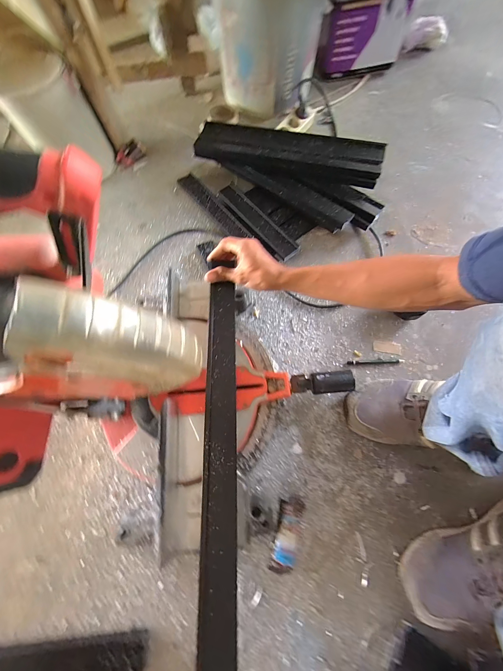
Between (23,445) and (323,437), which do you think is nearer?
(23,445)

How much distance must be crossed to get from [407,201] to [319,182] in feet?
0.758

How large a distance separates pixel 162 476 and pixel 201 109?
1.043 m

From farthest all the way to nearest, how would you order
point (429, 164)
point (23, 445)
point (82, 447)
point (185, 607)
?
point (429, 164) → point (82, 447) → point (185, 607) → point (23, 445)

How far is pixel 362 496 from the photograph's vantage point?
49.6 centimetres

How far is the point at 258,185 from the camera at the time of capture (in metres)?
0.667

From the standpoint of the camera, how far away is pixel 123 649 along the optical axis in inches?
17.00

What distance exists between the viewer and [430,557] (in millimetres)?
434

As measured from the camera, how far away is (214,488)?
37.7 cm

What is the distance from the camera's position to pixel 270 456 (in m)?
0.515

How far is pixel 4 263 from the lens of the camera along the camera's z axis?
0.228 m

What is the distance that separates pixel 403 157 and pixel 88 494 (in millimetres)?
1043

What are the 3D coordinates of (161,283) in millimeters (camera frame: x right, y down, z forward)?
(-210, -127, 617)

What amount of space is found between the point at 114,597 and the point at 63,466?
220mm

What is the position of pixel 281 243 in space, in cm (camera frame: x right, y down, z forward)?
(6.6, -21.7, 61.2)

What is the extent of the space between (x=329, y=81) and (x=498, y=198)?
583mm

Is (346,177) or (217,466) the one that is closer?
(217,466)

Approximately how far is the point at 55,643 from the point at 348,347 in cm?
66.1

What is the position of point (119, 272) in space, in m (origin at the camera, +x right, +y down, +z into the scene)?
(-0.319, -0.158, 0.636)

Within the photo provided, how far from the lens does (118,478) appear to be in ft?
1.664

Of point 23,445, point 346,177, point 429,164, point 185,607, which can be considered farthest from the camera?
point 429,164

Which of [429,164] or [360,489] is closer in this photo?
[360,489]

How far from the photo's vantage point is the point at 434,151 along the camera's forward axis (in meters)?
0.708
